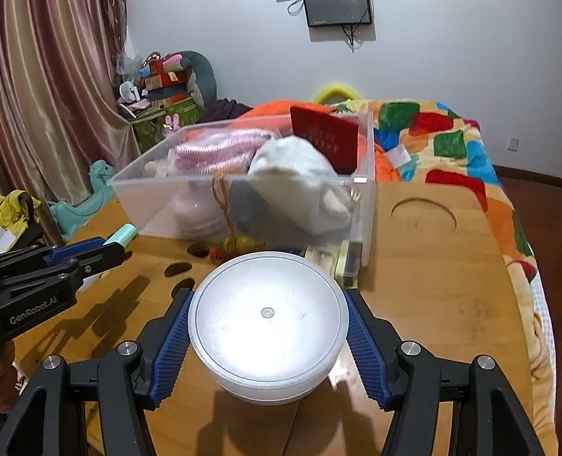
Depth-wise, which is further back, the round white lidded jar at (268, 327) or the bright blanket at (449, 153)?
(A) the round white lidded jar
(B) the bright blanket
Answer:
B
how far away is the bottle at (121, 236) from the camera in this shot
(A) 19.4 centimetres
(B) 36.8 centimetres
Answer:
A
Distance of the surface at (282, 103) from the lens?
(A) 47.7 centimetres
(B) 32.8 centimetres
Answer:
A
